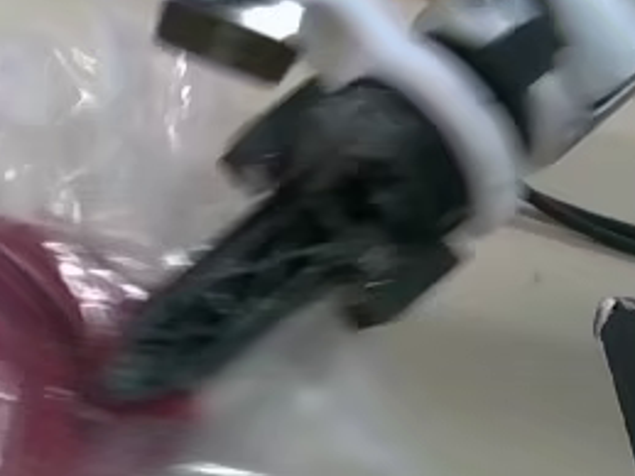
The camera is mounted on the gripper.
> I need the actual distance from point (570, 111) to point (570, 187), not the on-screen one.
They're about 11.0 cm apart.
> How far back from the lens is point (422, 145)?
It's 23.8 cm away.
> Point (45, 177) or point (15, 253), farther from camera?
It's point (45, 177).
